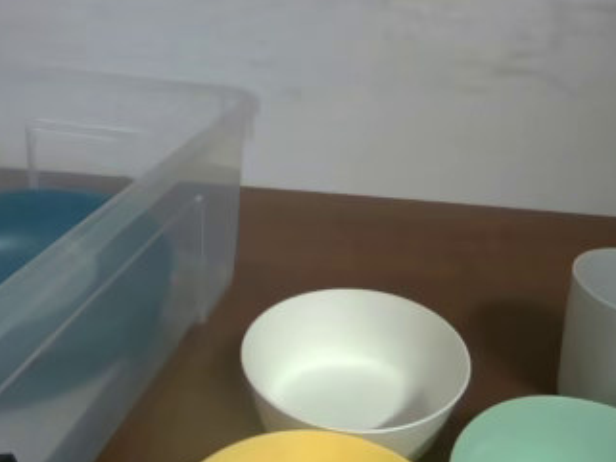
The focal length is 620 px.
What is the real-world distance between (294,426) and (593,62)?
1.423ft

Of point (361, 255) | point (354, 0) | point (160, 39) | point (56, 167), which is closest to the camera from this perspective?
point (56, 167)

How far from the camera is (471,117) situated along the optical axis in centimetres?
57.6

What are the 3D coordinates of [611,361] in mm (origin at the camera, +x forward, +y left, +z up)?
(312, -156, -67)

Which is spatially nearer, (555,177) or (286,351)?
(286,351)

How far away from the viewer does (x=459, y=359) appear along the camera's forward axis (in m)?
0.326

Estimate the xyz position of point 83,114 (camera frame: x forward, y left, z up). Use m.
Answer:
(0.455, 0.160, 0.083)

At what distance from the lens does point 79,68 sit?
0.604 metres

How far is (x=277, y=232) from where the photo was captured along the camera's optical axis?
54.6 cm

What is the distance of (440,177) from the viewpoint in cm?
60.4

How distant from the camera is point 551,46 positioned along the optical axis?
54.0 cm

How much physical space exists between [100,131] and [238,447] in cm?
28.5

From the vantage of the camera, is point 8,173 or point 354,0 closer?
point 8,173

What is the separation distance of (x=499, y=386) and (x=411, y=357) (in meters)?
0.061

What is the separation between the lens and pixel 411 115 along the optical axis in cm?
58.3

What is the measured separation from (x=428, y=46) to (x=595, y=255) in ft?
0.899

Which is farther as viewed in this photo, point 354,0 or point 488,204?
point 488,204

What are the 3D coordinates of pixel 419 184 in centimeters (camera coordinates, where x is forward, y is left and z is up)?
(61.1, -11.0, 4.5)

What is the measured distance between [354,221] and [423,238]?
0.218 ft

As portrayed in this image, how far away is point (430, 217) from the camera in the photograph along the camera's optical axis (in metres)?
0.585

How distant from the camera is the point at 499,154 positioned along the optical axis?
0.588m

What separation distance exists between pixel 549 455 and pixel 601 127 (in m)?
0.369

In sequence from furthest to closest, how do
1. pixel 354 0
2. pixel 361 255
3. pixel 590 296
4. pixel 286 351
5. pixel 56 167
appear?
pixel 354 0, pixel 361 255, pixel 56 167, pixel 286 351, pixel 590 296
